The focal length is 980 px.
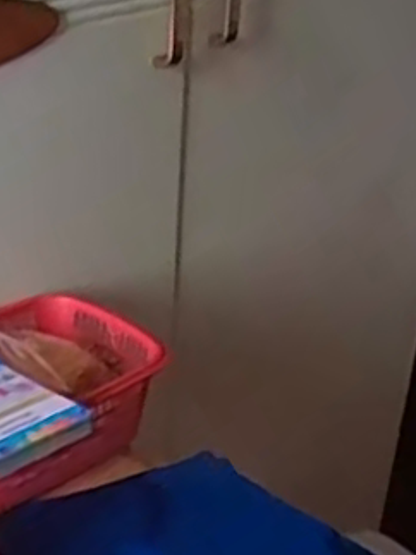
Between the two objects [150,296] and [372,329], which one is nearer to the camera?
[150,296]

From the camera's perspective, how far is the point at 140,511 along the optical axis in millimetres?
642

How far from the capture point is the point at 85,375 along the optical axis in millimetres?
693

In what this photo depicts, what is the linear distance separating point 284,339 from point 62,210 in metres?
0.752

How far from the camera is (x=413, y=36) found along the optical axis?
122.7 cm

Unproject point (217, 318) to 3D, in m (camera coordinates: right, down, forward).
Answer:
(0.014, 0.064, 1.523)

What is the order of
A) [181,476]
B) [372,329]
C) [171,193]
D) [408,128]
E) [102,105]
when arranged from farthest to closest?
1. [372,329]
2. [408,128]
3. [171,193]
4. [102,105]
5. [181,476]

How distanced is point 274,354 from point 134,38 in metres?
0.817

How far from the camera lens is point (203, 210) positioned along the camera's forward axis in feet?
4.838

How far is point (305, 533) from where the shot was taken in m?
0.640

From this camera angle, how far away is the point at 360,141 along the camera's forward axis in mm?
1340

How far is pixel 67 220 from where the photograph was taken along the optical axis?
805mm

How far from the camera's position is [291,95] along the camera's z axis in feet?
4.468

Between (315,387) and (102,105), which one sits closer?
(102,105)

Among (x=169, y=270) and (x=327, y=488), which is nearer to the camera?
(x=169, y=270)

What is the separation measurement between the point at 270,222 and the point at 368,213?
14.8 cm

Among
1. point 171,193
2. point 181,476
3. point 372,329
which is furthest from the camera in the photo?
point 372,329

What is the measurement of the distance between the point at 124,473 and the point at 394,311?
786 mm

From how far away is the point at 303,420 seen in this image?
1.534 meters

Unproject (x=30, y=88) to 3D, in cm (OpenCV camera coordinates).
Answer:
(-13.1, -13.8, 72.9)

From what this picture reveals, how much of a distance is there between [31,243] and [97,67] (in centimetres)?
14.5

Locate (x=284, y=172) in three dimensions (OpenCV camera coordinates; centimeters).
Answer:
(10.8, -14.8, 141.5)

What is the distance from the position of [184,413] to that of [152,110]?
0.682 meters
